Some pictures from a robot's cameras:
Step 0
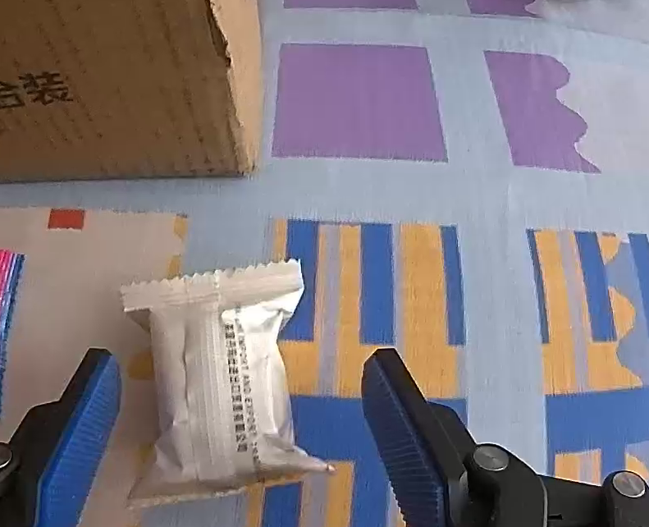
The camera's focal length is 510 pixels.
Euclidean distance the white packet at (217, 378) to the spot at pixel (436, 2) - 193 millimeters
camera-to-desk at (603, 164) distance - 173 millimeters
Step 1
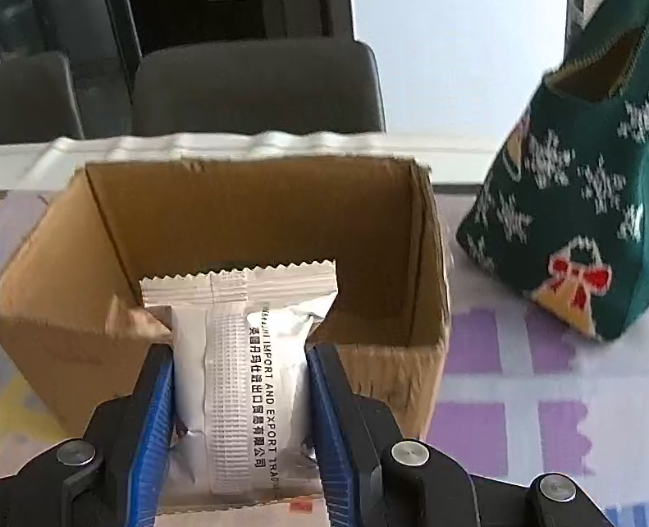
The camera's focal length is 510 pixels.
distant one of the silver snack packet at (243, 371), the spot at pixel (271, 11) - the spot at pixel (271, 11)
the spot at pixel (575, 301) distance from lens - 345 millimeters
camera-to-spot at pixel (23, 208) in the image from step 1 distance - 572 millimeters
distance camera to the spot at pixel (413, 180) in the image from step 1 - 302 millimeters
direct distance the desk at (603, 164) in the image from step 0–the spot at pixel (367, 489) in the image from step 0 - 144 millimeters
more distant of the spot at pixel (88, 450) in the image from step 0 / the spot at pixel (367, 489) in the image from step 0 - the spot at pixel (367, 489) in the image from step 0
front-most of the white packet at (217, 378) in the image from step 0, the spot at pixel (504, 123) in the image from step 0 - the white packet at (217, 378) in the image from step 0
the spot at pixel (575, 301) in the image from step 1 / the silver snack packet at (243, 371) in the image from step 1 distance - 315 millimeters
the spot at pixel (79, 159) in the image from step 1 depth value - 663 millimeters
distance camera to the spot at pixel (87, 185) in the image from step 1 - 326 millimeters
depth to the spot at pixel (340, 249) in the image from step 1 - 349 millimeters
